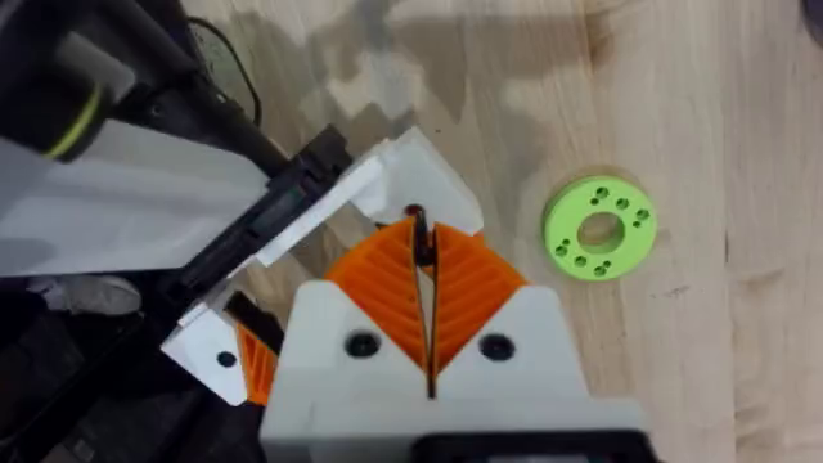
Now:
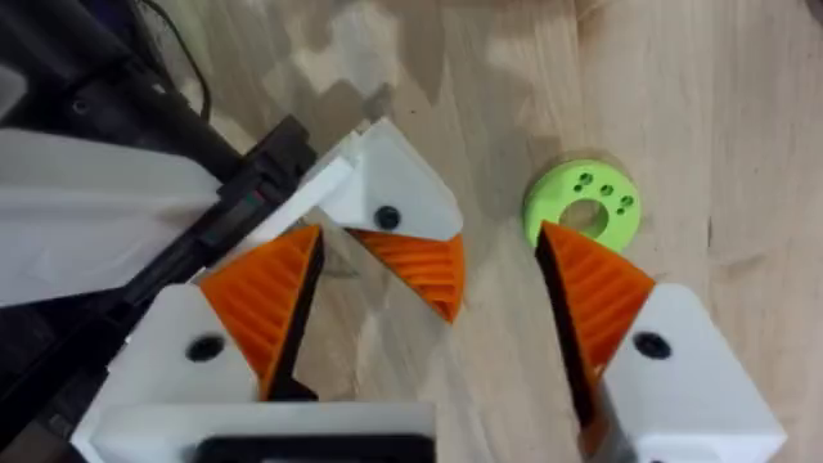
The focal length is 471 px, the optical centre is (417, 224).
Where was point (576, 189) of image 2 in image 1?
[593, 202]
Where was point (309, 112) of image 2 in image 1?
[344, 127]
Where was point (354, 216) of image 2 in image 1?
[384, 212]
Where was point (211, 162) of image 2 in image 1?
[261, 160]
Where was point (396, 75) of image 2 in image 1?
[422, 97]
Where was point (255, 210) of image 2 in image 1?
[298, 202]
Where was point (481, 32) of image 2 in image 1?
[501, 58]
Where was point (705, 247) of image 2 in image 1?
[722, 262]
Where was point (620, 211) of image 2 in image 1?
[636, 224]
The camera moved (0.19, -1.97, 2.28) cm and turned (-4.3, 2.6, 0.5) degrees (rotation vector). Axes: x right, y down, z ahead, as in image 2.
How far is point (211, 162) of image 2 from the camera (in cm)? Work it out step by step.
In image 1: (261, 160)
Lens distortion: small
Corrected for the turn = (261, 160) rotated by (4.3, -2.6, -0.5) degrees = (234, 124)
Parallax in y = 124 - 162 = -38 px
Pixels from centre = 124 - 224 = -100 px
Depth = (focal length * move down - pixels from centre * move ahead) / parallax = (471 * (-1.97) - (-100) * 2.28) / (-38) = (-927.87 - (-228)) / (-38) = -699.87 / (-38) = 18.4 cm
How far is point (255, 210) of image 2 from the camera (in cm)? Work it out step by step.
In image 1: (298, 202)
Lens distortion: small
Corrected for the turn = (298, 202) rotated by (4.3, -2.6, -0.5) degrees = (274, 167)
Parallax in y = 167 - 210 = -43 px
Pixels from centre = 167 - 224 = -57 px
Depth = (focal length * move down - pixels from centre * move ahead) / parallax = (471 * (-1.97) - (-57) * 2.28) / (-43) = (-927.87 - (-129.96)) / (-43) = -797.91 / (-43) = 18.6 cm
